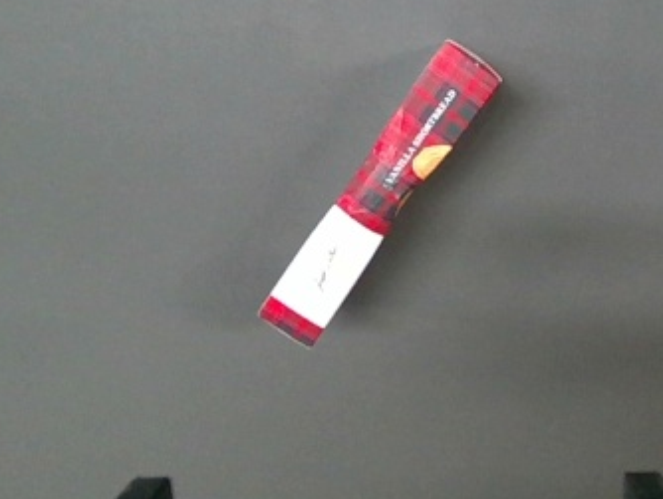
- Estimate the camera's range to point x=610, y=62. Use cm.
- roughly 50.4 centimetres
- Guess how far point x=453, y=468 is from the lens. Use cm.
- roughly 60.6 centimetres
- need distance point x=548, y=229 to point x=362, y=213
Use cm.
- roughly 15.3 centimetres
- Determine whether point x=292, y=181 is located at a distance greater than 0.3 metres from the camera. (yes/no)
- yes
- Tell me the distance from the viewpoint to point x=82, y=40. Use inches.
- roughly 21.8 inches
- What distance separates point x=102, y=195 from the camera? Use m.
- roughly 0.582 metres
